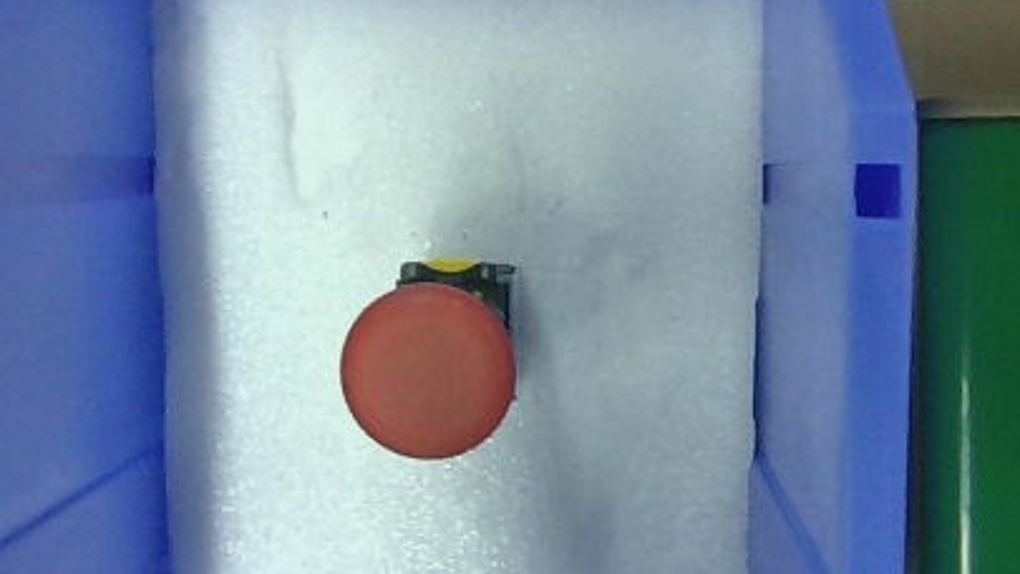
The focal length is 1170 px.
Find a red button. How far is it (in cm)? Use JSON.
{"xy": [429, 358], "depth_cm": 25.1}
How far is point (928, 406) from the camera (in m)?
0.293
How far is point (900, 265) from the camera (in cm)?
21.6
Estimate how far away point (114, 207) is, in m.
0.310
